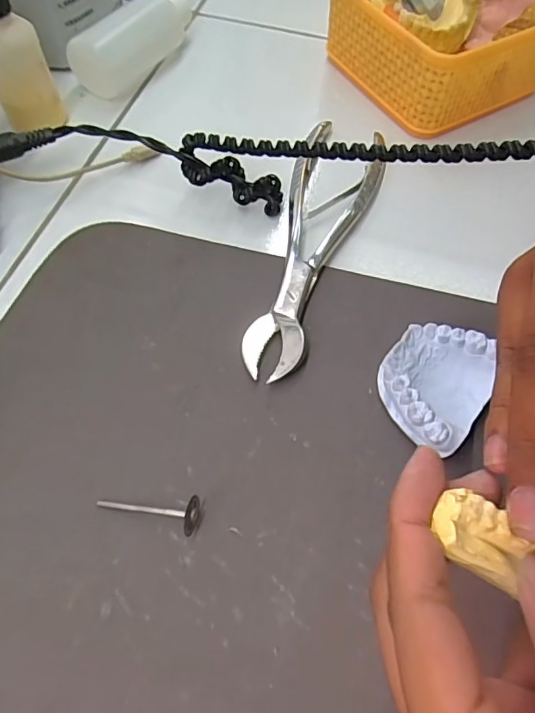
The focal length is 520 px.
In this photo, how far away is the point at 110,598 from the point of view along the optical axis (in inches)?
8.66

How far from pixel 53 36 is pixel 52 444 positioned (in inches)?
11.29

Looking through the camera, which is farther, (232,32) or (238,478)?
(232,32)

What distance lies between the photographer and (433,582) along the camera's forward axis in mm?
141

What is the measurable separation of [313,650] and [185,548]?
0.064m

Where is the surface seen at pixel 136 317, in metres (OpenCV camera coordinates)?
(-0.069, -0.022, 0.280)

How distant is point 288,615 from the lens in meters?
0.218

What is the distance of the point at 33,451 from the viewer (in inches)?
9.71

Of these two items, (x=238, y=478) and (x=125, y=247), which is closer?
(x=238, y=478)

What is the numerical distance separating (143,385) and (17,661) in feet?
0.372

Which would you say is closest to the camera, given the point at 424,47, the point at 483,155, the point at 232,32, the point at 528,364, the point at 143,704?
the point at 528,364

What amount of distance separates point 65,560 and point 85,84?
1.016 ft

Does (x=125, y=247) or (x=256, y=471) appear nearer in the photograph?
(x=256, y=471)

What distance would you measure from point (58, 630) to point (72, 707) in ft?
0.082

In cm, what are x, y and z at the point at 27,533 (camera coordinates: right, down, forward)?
(-9.8, 7.1, 23.2)

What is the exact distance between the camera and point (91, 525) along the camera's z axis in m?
0.234

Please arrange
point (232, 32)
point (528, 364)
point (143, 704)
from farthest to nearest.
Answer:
point (232, 32)
point (143, 704)
point (528, 364)

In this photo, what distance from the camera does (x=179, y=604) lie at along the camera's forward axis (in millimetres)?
220

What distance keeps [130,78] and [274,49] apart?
138mm

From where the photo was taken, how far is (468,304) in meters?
0.283

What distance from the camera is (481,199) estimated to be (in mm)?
291

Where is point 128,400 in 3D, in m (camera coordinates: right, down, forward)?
(-0.066, 0.019, 0.259)

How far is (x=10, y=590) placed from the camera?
0.725 feet
